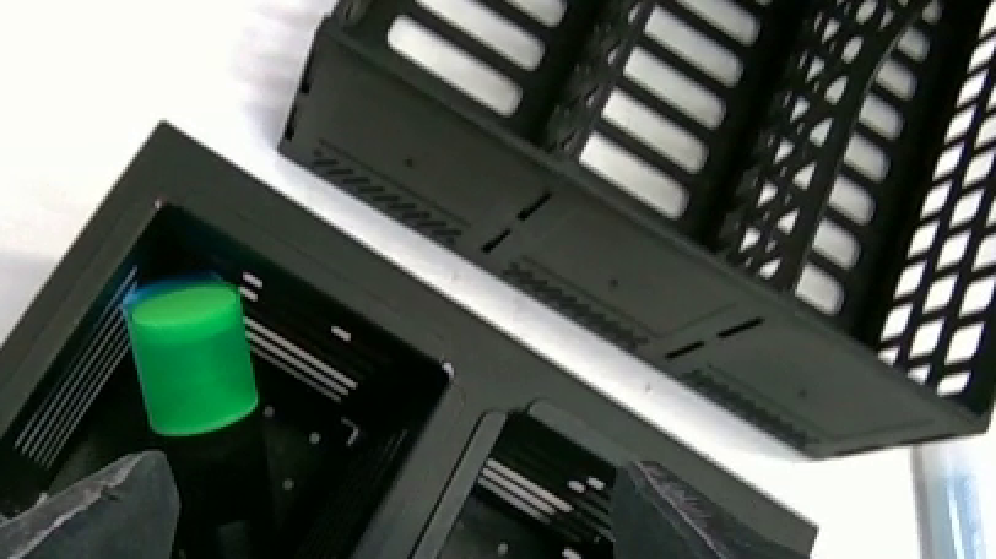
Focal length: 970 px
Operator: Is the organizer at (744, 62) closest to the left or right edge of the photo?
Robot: Right
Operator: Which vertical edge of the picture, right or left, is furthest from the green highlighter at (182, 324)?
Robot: Right
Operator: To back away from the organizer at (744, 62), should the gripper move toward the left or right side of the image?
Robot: Left
